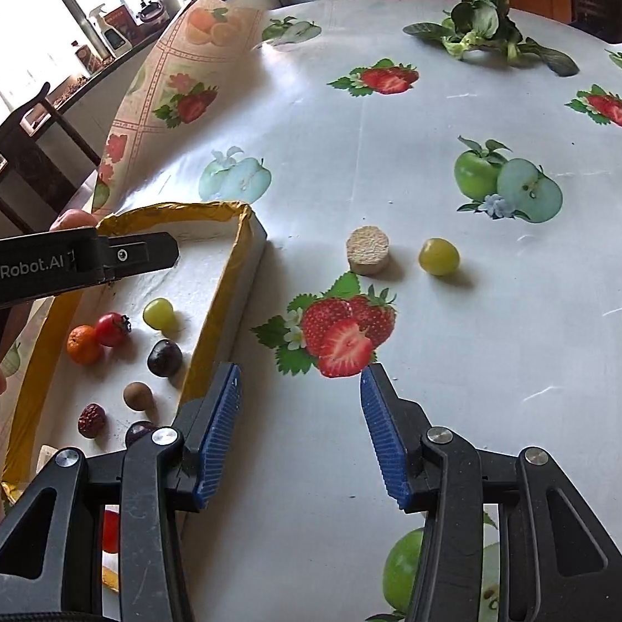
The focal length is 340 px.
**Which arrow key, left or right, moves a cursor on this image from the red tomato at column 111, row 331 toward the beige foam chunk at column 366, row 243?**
right

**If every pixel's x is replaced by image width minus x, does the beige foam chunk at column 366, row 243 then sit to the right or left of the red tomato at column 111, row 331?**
left

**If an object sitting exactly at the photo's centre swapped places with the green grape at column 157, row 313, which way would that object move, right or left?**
left

